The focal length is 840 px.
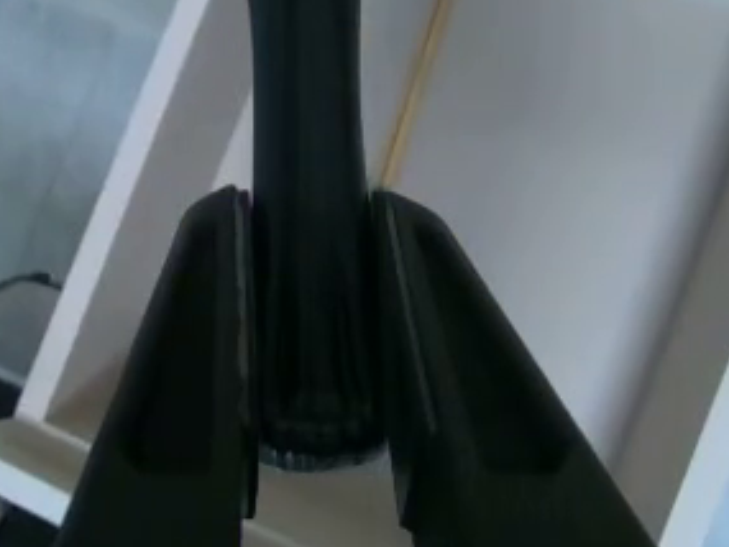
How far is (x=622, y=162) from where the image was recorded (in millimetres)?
602

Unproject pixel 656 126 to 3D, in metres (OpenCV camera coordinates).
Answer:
(0.196, -0.102, 0.605)

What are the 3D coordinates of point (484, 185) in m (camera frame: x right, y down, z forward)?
(0.081, -0.063, 0.604)

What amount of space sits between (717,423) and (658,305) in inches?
5.93

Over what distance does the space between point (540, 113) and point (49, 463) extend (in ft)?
1.32

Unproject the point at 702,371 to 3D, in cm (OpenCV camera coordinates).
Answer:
(18.1, 5.3, 49.0)

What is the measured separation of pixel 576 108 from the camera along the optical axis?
60.8 cm

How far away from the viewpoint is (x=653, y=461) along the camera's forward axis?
1.684 ft

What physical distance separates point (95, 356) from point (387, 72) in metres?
0.29

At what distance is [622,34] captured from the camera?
0.61 metres

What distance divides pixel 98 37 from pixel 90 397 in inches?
28.06

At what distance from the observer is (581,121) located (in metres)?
0.61

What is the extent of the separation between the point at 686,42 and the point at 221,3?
333mm

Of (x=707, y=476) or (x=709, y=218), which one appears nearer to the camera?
(x=707, y=476)

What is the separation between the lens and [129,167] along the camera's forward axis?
461 millimetres

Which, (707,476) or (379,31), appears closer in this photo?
(707,476)

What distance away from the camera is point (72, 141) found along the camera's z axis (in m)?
1.06

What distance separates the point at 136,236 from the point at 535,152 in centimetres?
28.6

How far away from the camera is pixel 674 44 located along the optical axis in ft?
2.01

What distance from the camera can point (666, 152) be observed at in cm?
60.2
